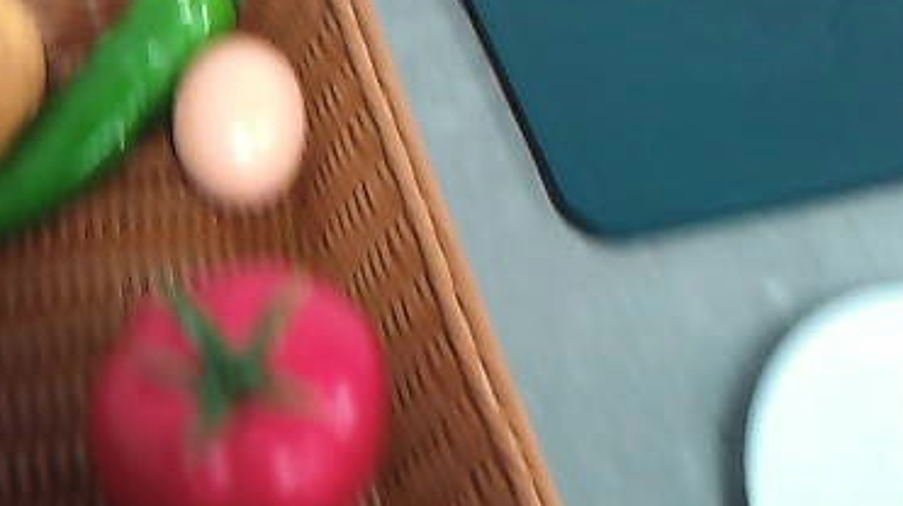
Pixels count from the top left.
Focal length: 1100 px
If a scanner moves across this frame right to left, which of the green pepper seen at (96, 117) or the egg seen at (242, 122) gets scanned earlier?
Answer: the egg
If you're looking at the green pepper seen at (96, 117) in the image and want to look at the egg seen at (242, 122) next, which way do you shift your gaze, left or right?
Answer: right
